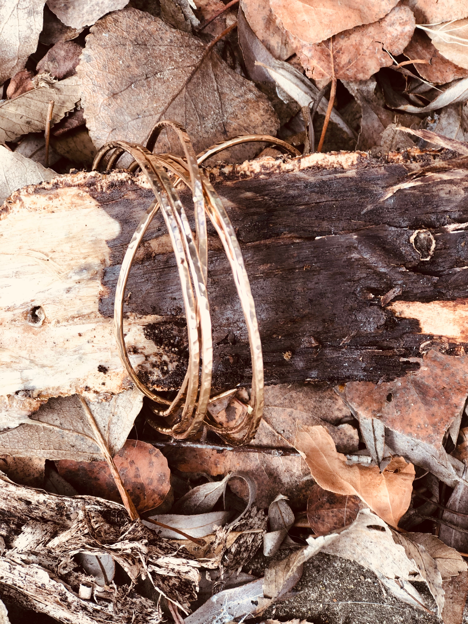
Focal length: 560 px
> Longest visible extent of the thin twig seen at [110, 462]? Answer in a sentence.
My estimate is 3.4 cm.
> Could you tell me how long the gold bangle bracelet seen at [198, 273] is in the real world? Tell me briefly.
Roughly 6.0 cm at its longest.
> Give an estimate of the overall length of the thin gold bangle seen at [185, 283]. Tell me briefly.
close to 5.6 cm
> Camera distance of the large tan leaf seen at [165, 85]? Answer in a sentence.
The camera is 14.3 cm from the large tan leaf seen at [165, 85].
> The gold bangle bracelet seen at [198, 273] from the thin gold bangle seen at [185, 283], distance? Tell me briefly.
Roughly 0.4 cm in a straight line.
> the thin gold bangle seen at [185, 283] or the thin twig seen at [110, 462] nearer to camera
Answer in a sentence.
The thin gold bangle is nearer the lens.
